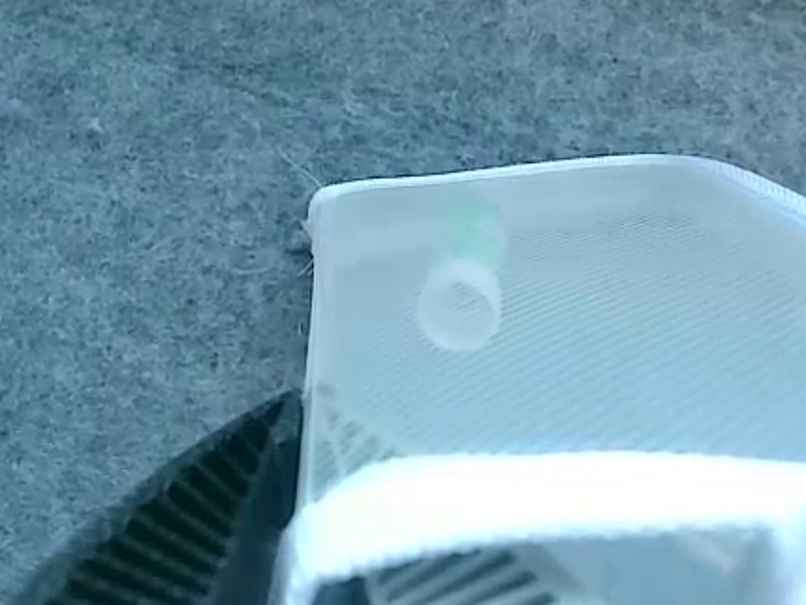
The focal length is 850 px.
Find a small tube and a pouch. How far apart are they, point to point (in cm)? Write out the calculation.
Small tube: at (461, 294), depth ≈ 24.4 cm
Pouch: at (632, 329), depth ≈ 24.1 cm
Difference across the image ≈ 4.9 cm
Depth difference = 24.4 - 24.1 = 0.3 cm
Distance = √(difference across the image² + depth difference²) = √(4.9² + 0.3²) = 4.9 cm
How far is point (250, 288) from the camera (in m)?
0.268
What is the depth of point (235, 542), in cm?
10.0
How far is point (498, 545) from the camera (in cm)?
9.3
